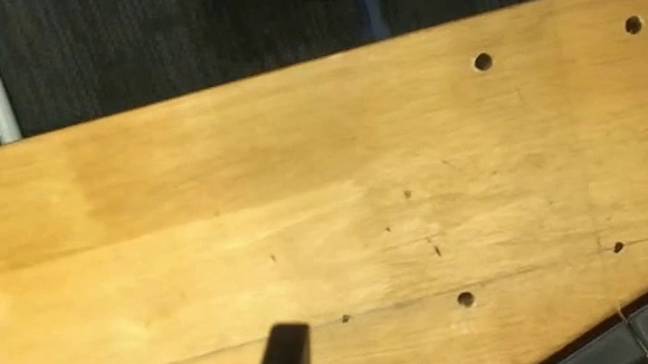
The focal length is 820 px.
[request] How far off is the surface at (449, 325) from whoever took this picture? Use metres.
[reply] Roughly 0.465 m from the viewpoint.
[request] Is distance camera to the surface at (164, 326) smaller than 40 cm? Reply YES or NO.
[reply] NO
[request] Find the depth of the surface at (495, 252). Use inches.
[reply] Depth: 17.9 in.
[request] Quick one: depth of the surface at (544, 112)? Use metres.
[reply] 0.441 m or so.
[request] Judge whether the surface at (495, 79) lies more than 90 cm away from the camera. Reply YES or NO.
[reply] NO
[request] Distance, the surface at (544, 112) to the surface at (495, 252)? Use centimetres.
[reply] They're about 8.2 cm apart.
